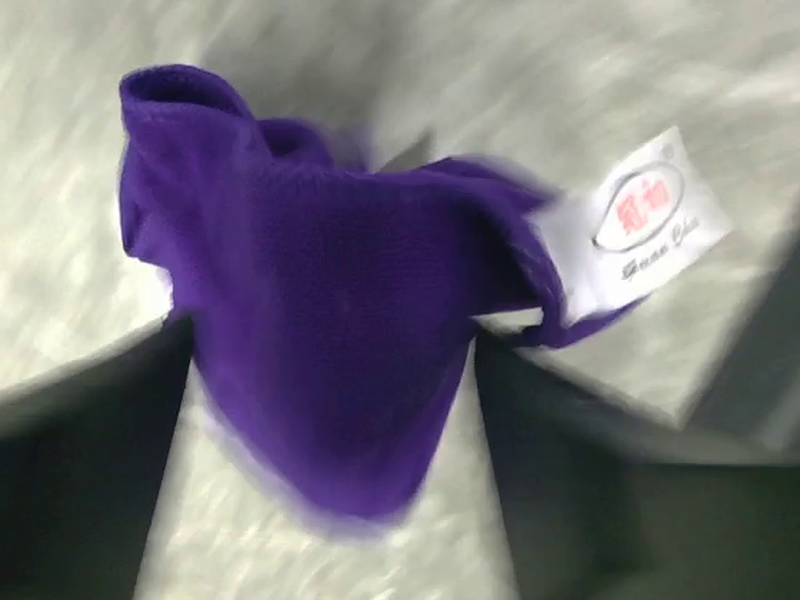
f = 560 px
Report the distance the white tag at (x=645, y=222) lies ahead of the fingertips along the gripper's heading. approximately 0.104 m
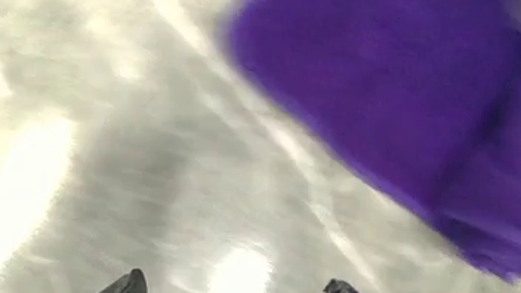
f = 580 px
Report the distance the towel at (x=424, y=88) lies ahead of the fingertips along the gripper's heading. approximately 0.150 m
